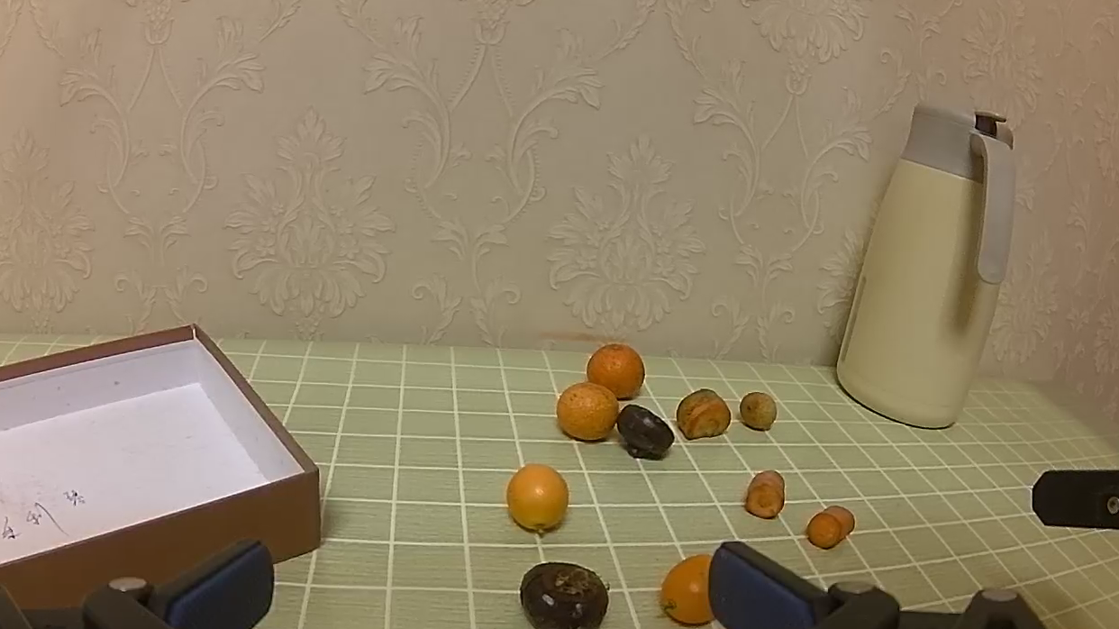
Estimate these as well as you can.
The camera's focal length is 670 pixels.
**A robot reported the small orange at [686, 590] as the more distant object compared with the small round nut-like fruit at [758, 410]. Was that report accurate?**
no

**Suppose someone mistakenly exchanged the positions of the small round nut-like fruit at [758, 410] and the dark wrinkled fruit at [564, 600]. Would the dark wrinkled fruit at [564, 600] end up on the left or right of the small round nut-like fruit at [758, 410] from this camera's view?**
right

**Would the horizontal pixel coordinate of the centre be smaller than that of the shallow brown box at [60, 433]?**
no

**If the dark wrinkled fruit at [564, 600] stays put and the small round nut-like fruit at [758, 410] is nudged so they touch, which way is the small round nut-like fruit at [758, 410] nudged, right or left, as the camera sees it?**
left

